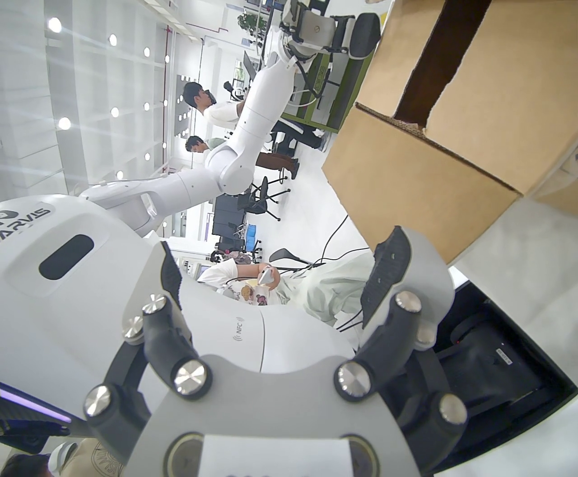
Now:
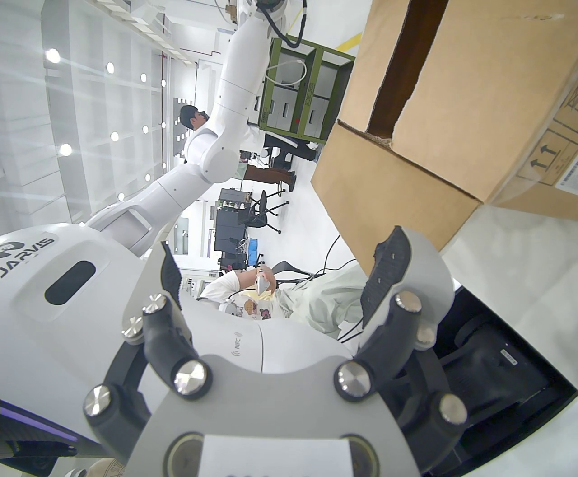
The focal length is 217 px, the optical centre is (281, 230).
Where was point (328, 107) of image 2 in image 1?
[338, 94]
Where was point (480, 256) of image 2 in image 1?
[494, 254]
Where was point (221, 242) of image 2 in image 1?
[219, 227]
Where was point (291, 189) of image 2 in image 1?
[293, 177]
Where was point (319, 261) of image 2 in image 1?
[317, 250]
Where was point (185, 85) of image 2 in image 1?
[190, 61]
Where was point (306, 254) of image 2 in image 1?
[305, 243]
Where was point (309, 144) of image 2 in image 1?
[315, 131]
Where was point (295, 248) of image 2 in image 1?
[294, 236]
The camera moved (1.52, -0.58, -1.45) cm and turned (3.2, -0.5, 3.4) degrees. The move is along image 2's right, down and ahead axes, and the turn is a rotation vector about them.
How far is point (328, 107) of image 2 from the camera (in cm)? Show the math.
In image 1: (338, 94)
Lens distortion: too large to triangulate
Depth by eye ≈ 185.4 cm
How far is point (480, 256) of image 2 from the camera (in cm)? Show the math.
In image 1: (494, 254)
Lens distortion: too large to triangulate
Depth by eye ≈ 27.9 cm
